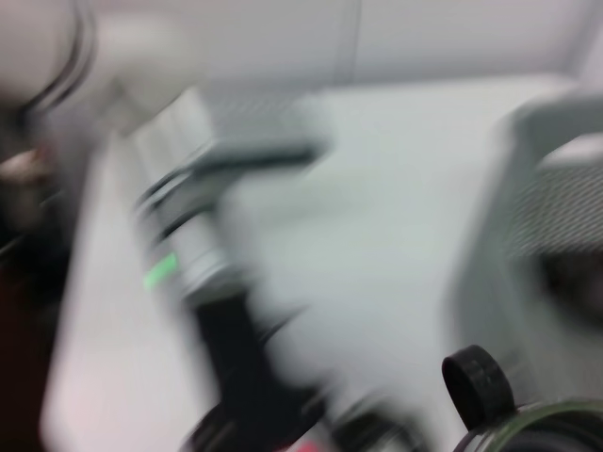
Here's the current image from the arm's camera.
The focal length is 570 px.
Which is at a greater distance from the camera, point <103, 270> or point <87, 121>? Answer in a sentence.
Point <87, 121> is farther.
What's the depth of point <152, 306> in this frame? Answer in a sentence.
That's 20.8 in.
Is point <310, 349> set back farther from the camera than point <394, 122>? (yes/no)
no
what depth is point <408, 356> at
Tell me briefly.
Somewhere near 19.8 in.
For this image, determine the depth of point <392, 158>. Tell me briefly.
Depth: 25.9 in.
Could you work out the distance between point <103, 270> and point <87, 121>? Answer in a sentence.
I get 10.9 in.
